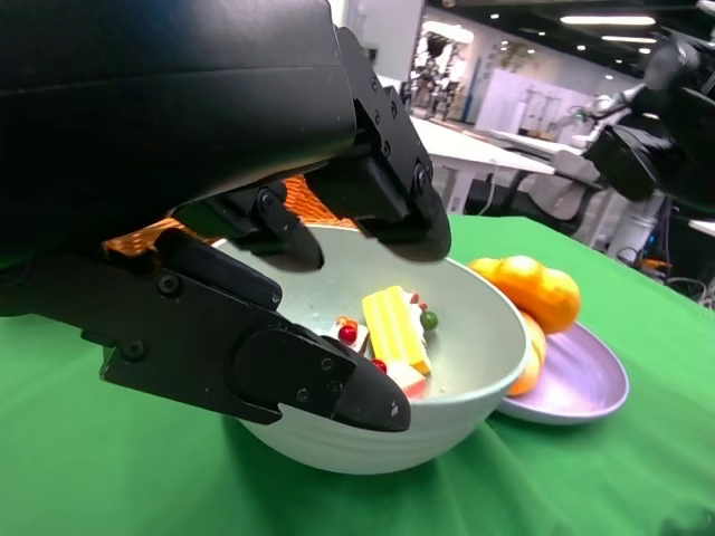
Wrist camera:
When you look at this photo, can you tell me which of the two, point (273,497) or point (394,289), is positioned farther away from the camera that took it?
point (394,289)

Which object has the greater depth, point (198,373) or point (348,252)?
point (348,252)

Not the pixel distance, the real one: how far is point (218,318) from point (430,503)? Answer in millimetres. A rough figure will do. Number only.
204

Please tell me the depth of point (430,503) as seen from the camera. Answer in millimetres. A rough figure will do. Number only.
251

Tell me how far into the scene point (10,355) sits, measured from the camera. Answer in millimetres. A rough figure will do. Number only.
283

